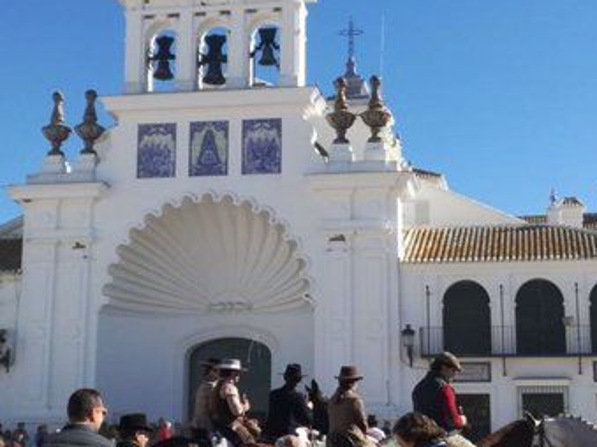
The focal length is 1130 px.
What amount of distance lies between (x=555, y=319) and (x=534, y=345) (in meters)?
0.85

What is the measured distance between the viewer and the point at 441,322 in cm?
2840

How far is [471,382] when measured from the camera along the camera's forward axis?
2838 cm

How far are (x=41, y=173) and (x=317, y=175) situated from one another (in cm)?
747

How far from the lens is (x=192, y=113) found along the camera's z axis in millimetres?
29404

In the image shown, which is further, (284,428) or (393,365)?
(393,365)

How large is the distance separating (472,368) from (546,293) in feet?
8.85

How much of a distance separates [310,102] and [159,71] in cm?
427

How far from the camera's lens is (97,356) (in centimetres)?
2903

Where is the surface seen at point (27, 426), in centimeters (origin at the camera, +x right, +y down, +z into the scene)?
(-672, 503, 2842)

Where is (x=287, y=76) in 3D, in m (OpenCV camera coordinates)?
(-0.27, -3.83, 29.42)

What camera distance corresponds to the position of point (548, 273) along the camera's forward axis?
28.6m

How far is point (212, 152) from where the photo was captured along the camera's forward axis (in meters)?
29.2

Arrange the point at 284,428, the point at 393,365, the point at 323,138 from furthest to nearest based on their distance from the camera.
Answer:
1. the point at 323,138
2. the point at 393,365
3. the point at 284,428

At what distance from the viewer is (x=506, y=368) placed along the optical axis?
28276mm

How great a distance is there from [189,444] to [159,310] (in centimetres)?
1974

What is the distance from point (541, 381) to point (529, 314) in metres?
1.71

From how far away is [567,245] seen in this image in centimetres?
2887

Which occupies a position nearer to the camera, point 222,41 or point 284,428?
point 284,428

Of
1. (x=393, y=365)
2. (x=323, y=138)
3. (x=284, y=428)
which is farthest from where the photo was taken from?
(x=323, y=138)

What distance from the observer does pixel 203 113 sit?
29400mm

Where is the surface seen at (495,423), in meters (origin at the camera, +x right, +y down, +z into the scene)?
(4.85, 4.91, 28.03)

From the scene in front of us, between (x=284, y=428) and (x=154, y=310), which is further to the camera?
(x=154, y=310)
